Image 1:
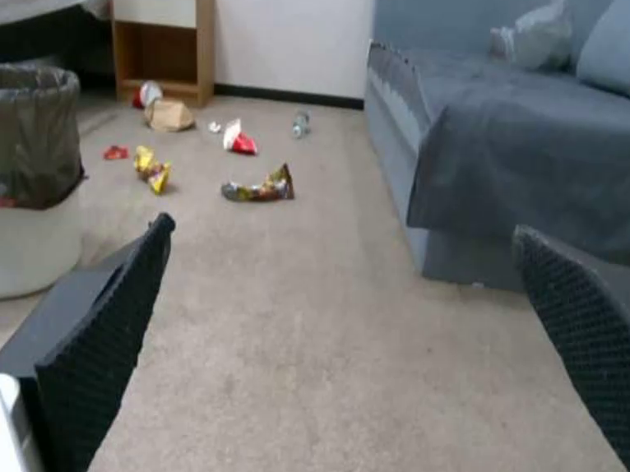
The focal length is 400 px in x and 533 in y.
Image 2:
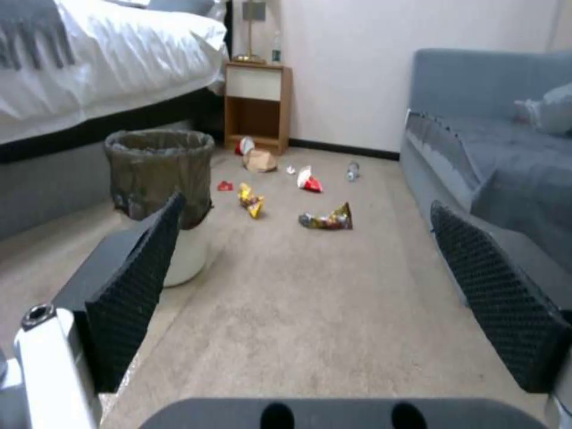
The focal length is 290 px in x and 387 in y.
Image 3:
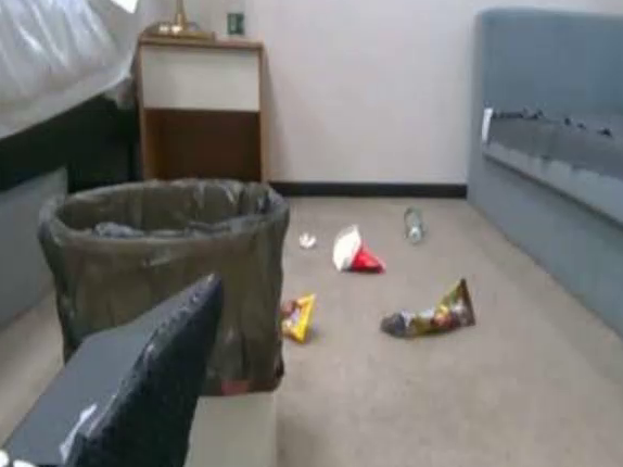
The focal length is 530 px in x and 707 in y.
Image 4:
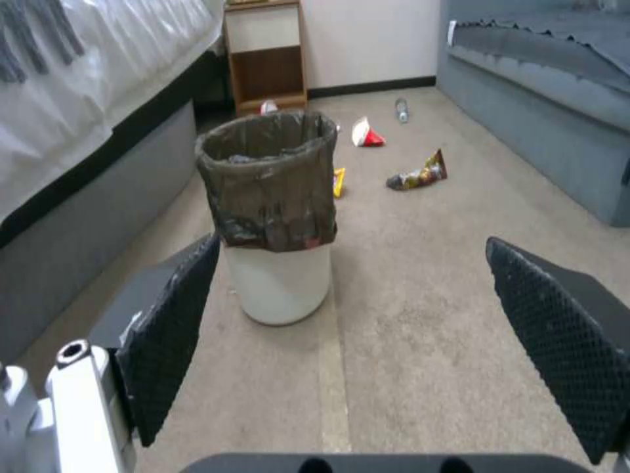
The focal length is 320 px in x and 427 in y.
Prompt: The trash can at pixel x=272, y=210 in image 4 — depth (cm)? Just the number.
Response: 48.9

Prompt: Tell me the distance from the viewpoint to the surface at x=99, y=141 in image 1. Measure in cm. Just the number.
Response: 134.2

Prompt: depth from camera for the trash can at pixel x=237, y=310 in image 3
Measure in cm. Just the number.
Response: 51.5

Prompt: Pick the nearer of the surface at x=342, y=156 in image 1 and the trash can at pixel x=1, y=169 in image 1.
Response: trash can at pixel x=1, y=169 in image 1

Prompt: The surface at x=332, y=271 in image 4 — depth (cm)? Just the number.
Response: 71.3

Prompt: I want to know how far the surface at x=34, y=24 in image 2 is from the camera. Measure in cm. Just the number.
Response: 74.7

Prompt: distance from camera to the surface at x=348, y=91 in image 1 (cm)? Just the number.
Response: 207.4

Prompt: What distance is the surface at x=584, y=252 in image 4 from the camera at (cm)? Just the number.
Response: 68.3

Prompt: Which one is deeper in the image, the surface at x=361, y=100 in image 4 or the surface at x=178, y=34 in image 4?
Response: surface at x=361, y=100 in image 4

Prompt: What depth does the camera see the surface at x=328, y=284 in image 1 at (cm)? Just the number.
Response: 79.0

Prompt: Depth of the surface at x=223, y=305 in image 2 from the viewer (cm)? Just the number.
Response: 66.6

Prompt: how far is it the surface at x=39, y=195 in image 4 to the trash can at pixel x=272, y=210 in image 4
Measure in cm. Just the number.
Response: 46.1

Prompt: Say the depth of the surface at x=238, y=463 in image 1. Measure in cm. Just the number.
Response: 45.8

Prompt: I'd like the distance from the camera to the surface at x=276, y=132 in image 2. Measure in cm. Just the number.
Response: 202.1

